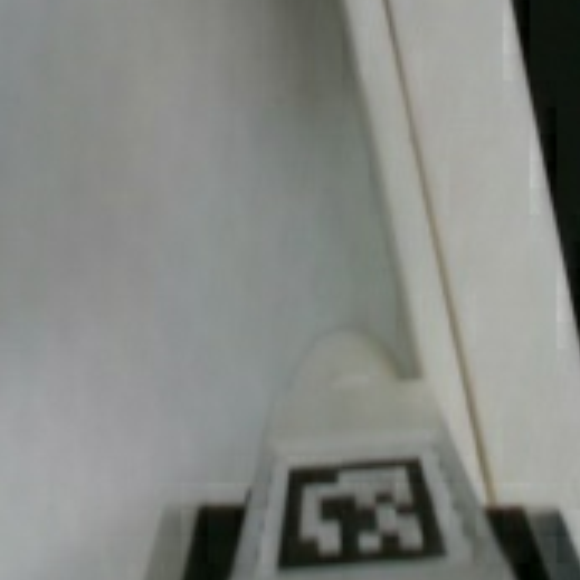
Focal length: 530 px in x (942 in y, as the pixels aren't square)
What distance is pixel <350, 65> from the camera at? Give it in cm. -> approximately 12.4 cm
What distance is pixel <367, 229> from the camera at? Give it in cm. -> approximately 12.7 cm
What distance is pixel <189, 115> from the camera at? Give it in cm. -> approximately 12.9 cm
